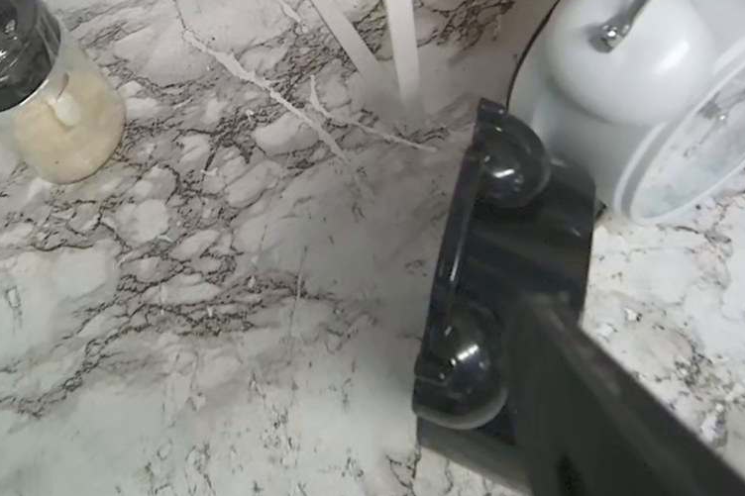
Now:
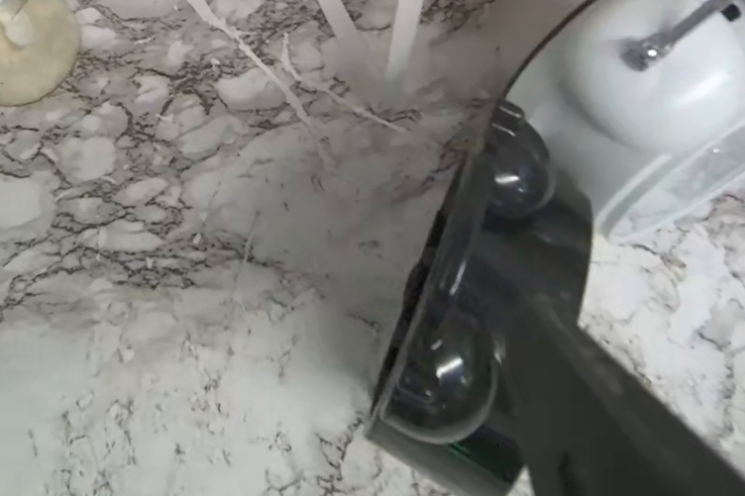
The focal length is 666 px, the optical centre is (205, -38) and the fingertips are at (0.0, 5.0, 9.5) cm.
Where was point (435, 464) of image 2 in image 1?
[488, 460]
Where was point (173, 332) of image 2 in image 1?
[239, 374]
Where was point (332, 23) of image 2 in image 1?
[354, 58]
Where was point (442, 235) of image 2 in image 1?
[446, 233]
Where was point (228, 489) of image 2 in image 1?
out of view
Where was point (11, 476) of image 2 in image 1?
out of view
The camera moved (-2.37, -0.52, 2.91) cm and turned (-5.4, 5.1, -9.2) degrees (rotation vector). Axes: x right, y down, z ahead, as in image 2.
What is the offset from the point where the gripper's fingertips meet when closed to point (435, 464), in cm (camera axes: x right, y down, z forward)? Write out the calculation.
Same point in image 1: (488, 460)
Lens distortion: small
With the camera's turn undone = (488, 460) rotated by (5.4, -5.1, 9.2) degrees = (335, 387)
Parallax in x = 335 − 435 = -100 px
Pixels from centre = 335 − 205 = 130 px
Depth = (focal length × move right − pixels from centre × move ahead) ÷ parallax = (666 × (-2.37) − 130 × 2.91) ÷ (-100) = (-1578.42 − 378.3) ÷ (-100) = -1956.72 ÷ (-100) = 19.6 cm
Right of the camera ≈ 6.7 cm
Down from the camera ≈ 13.9 cm
Offset = (right, down, depth) − fingertips = (6.7, 13.9, 19.6) − (0.0, 5.0, 9.5) = (6.7, 8.9, 10.1) cm
Would closing now pinch that exact spot? no
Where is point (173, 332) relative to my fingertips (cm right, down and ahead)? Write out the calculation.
Same point in image 1: (239, 374)
Lens distortion: small, but non-square pixels can throw off triangulation
Estimated depth ≈ 28.8 cm
Right of the camera ≈ -1.4 cm
Down from the camera ≈ 15.0 cm
Offset = (right, down, depth) − fingertips = (-1.4, 15.0, 28.8) − (0.0, 5.0, 9.5) = (-1.4, 10.0, 19.3) cm
Would closing now pinch that exact spot? no
